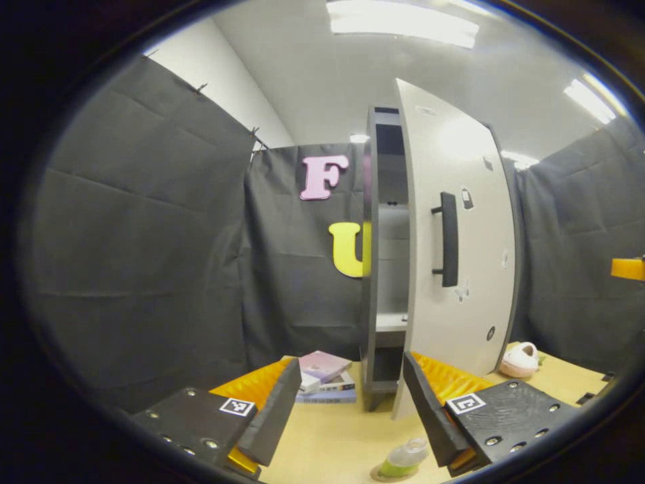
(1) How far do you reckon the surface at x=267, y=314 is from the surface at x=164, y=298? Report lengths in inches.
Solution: 15.8 inches
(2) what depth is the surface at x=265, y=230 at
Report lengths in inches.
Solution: 30.6 inches
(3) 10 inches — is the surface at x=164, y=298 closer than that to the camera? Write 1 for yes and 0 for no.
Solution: 0
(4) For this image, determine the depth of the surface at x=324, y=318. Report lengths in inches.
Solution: 29.0 inches
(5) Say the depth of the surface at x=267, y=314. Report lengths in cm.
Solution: 77.6 centimetres
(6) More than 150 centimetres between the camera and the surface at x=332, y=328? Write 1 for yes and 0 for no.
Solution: 0
